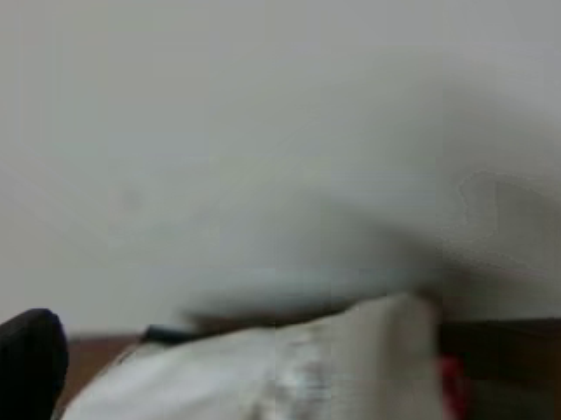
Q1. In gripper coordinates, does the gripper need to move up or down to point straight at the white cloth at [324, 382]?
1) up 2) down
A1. 2

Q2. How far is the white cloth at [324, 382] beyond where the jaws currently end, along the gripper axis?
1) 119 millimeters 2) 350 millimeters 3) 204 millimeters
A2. 1

